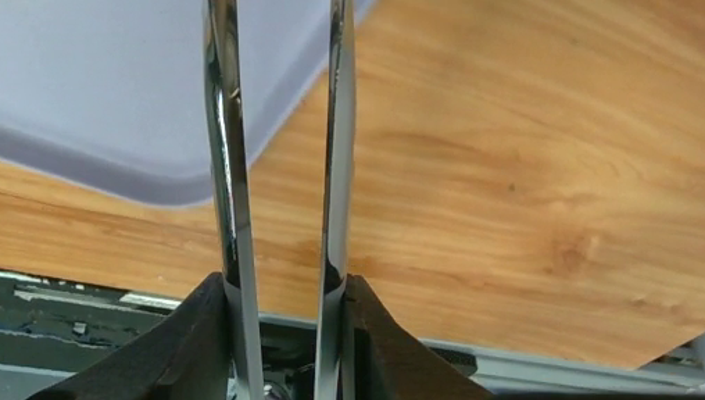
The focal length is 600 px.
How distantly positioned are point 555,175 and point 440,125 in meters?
0.068

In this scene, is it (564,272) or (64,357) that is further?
(64,357)

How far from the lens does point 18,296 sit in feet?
1.094

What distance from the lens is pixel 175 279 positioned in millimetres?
330

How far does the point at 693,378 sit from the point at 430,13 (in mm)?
446

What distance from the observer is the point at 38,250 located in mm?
300

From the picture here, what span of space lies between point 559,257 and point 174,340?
0.283m

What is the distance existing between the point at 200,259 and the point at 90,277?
0.065m

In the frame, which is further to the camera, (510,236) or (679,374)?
(679,374)

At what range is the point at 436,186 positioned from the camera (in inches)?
11.14

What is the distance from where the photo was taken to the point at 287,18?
0.201 m

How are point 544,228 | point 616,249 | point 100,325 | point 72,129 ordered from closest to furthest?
point 72,129 → point 544,228 → point 616,249 → point 100,325

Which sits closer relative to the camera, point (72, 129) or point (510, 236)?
point (72, 129)

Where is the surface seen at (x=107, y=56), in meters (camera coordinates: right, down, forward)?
(-0.087, -0.051, 0.207)

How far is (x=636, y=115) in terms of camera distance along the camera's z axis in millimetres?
256

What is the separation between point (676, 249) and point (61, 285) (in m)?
0.345

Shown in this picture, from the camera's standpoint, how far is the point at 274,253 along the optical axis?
31.6 cm

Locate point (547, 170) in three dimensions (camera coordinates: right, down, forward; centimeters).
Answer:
(8.9, -1.4, 27.9)

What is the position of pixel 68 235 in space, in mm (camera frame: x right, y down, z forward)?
(-143, 18, 290)

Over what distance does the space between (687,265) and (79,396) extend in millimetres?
364

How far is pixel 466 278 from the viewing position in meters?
0.351

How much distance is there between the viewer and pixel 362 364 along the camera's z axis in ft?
0.299

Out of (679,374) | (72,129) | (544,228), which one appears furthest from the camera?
(679,374)
